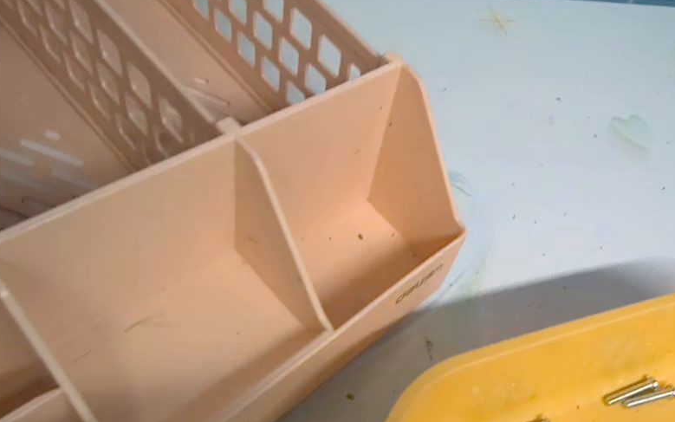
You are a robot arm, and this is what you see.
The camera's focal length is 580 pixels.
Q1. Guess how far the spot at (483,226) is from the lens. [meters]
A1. Maybe 0.335 m.

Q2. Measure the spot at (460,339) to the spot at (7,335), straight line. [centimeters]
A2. approx 18.1 cm

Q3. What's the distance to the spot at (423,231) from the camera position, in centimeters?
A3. About 29.6 cm from the camera.

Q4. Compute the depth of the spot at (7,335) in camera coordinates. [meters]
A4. Around 0.204 m.

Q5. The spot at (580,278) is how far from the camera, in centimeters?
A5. Roughly 32.1 cm from the viewpoint.

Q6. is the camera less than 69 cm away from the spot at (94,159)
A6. Yes.

